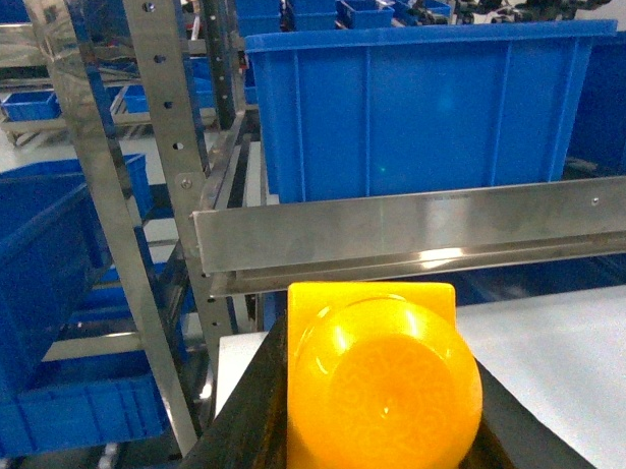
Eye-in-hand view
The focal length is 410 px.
Pixel (149, 416) — depth? Answer in a sentence.
The range from the camera to pixel (149, 416) is 865 millimeters.
Distance from the large blue bin seen at (432, 110) to pixel (166, 404)? Answer in a sentence.
Measured point to point, pixel (166, 404) and the large blue bin seen at (432, 110) are 634 millimeters apart.
Give the depth of pixel (173, 97) relative to the camera. Answer in a sentence.
The distance from the camera to pixel (173, 97) is 463 millimeters.
Can you tell me whether the yellow block seen at (374, 385) or the large blue bin seen at (432, 110) is closer to the camera? Answer in a sentence.
Checking the yellow block seen at (374, 385) against the large blue bin seen at (432, 110), the one with less depth is the yellow block.
